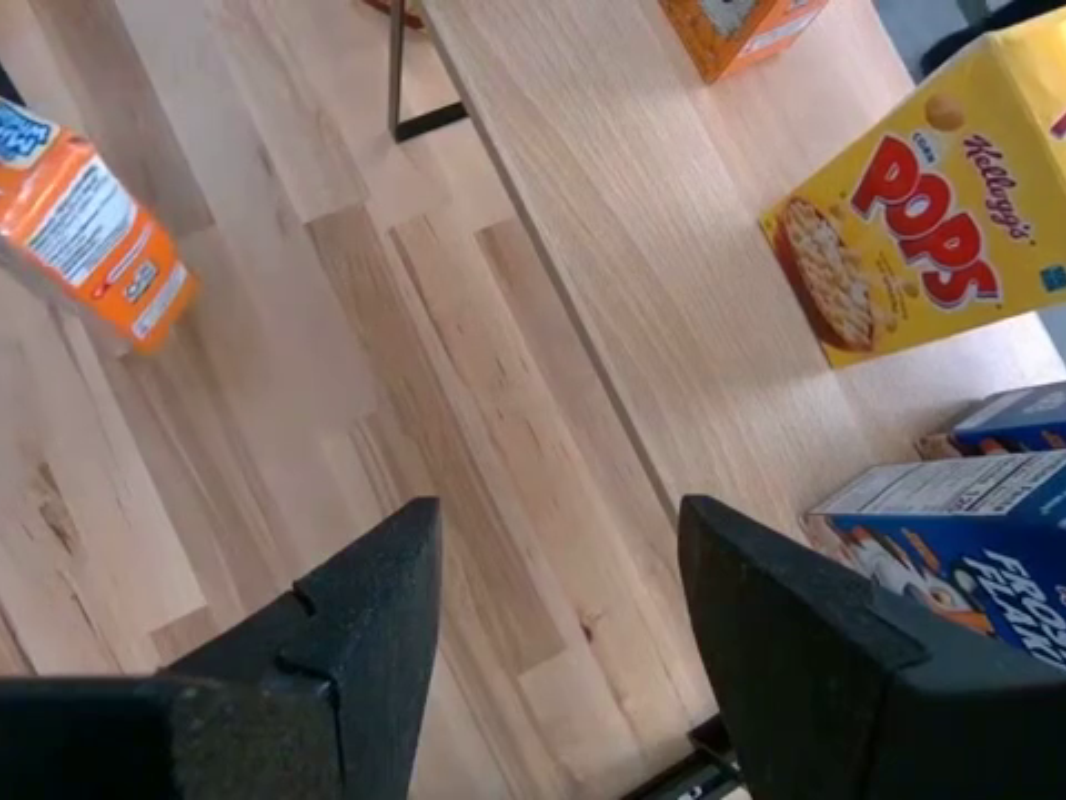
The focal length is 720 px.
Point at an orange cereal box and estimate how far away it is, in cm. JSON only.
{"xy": [12, 167], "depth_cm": 21.3}
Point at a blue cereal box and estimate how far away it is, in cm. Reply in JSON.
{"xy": [1038, 543], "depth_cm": 18.3}
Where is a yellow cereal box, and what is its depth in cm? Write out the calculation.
Location: (1009, 201)
Endpoints: (922, 86), (1034, 310)
Apparent size = √((1034 − 922)² + (310 − 86)²) = 250 px
True size ≈ 7.3 cm
Distance from the camera = focal length × true size ÷ apparent size = 720 × 7.3 ÷ 250 = 21.0 cm
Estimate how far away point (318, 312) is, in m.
0.416
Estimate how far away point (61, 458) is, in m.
0.382
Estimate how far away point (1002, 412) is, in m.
0.276
